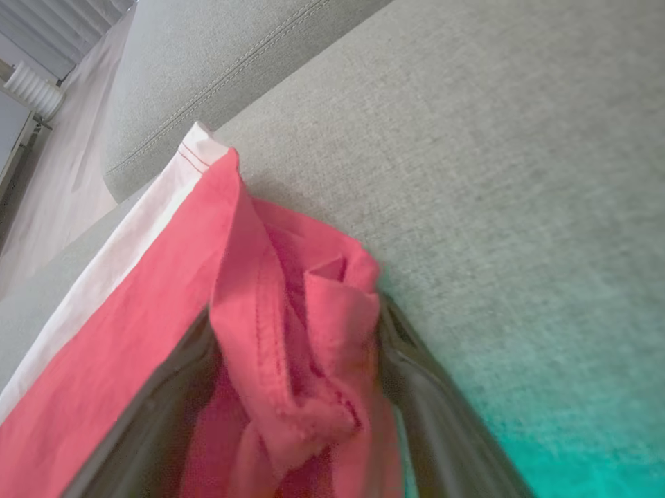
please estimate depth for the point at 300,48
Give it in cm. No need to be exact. 34 cm
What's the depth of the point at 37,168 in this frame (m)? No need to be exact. 2.12 m
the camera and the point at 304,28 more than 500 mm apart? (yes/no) No
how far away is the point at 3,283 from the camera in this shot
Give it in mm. 1499 mm
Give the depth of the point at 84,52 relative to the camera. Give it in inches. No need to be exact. 119 in
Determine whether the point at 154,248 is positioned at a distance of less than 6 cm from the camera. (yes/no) No
